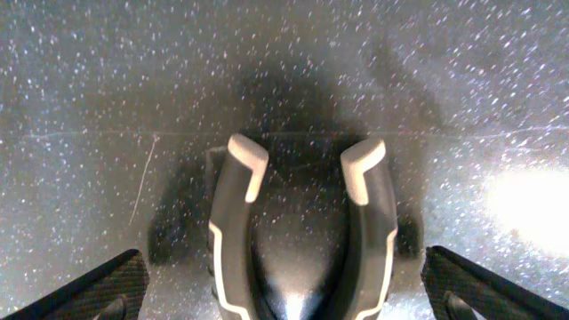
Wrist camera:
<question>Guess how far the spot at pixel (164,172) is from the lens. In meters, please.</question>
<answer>0.094m</answer>
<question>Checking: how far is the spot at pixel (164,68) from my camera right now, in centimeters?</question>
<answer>8.7cm</answer>
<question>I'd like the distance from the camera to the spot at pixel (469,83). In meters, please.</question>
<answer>0.091m</answer>
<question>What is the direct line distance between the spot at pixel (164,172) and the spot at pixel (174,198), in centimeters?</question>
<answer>1.0cm</answer>
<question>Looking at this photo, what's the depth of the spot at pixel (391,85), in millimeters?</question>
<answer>90mm</answer>
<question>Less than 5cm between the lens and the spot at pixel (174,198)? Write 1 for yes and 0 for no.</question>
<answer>0</answer>
